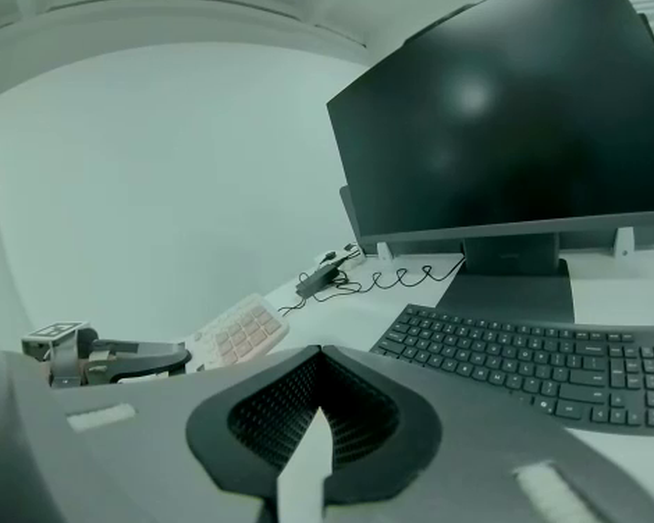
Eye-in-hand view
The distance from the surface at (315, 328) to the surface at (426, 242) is 13.3 inches.
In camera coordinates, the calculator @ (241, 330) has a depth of 8.3 inches.
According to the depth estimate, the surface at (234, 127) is 43.5 inches from the camera.
